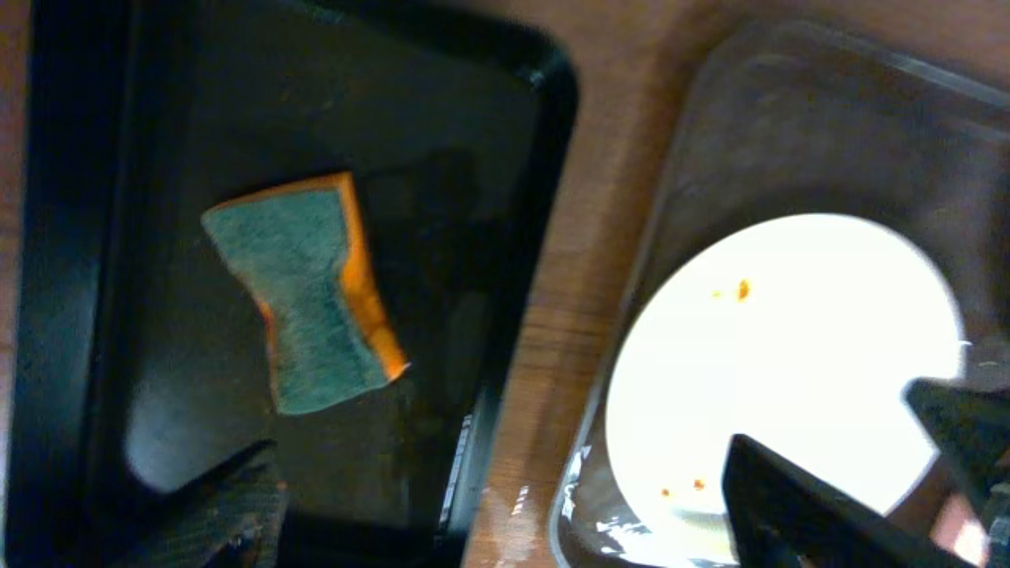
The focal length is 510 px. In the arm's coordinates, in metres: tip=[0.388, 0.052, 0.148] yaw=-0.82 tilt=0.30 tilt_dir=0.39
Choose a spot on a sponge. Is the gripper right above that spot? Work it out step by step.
Sponge: at (286, 231)
Going straight down, the gripper lands at: (470, 297)
Gap right in the image ≈ -0.073 m
Gap up in the image ≈ 0.034 m
Image right, in the arm's axes = (cos(yaw), sin(yaw)) = (cos(-0.82), sin(-0.82)) = (0.682, -0.731)
Image up, in the arm's axes = (-sin(yaw), cos(yaw)) = (0.731, 0.682)
Move = gap right × image right + gap up × image up = -0.073 × (0.682, -0.731) + 0.034 × (0.731, 0.682) = (-0.025, 0.077) m
New position = tip + move = (0.388, 0.052) + (-0.025, 0.077) = (0.363, 0.129) m
Length of the move = √((-0.025)² + 0.077²) = 0.081 m
Lined up (within 0.02 m)? 0.081 ≥ 0.02, so no
